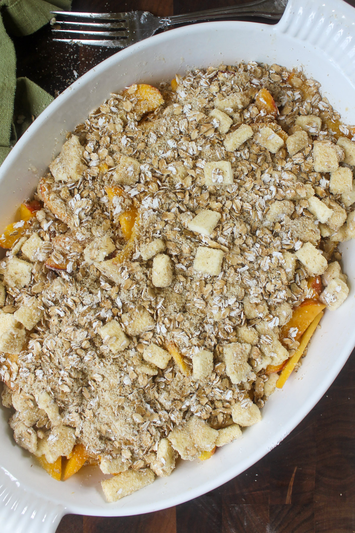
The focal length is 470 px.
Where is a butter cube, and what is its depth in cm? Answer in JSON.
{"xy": [127, 483], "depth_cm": 28.8}
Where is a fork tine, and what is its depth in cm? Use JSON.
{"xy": [93, 15], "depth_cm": 34.0}
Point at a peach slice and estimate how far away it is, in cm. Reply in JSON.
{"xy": [302, 317], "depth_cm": 30.8}
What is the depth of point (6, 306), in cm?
29.3
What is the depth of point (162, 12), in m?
0.350
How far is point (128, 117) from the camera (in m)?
0.305
